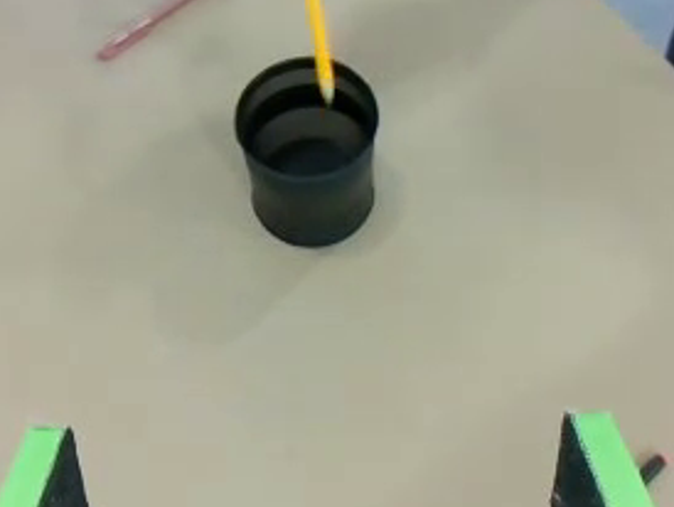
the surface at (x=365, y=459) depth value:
529mm.
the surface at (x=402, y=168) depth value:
603mm.
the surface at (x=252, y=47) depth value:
644mm.
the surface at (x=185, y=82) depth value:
633mm.
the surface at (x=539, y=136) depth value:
610mm.
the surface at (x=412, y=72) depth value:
632mm.
